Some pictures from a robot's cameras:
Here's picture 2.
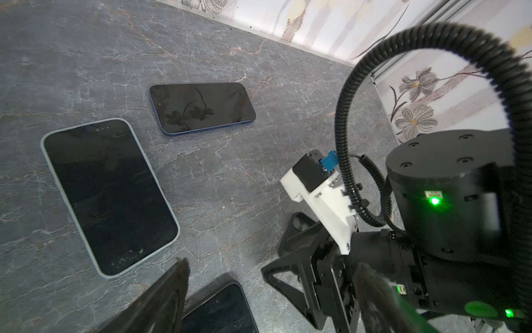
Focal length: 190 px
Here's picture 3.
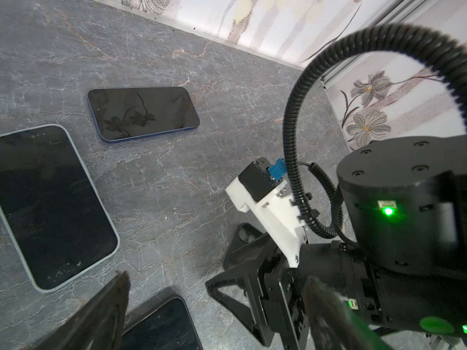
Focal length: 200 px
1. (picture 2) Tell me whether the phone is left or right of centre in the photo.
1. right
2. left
2
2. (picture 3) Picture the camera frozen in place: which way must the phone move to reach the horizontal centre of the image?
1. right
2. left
1
